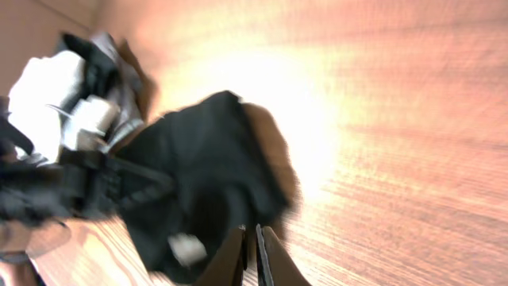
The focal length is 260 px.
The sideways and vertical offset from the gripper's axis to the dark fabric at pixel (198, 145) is 6.8 cm left and 6.8 cm down.
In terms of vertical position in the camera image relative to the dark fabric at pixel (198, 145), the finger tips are further down.
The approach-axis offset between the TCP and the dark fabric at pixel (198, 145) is 22.3 cm.
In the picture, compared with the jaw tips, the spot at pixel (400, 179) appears higher.
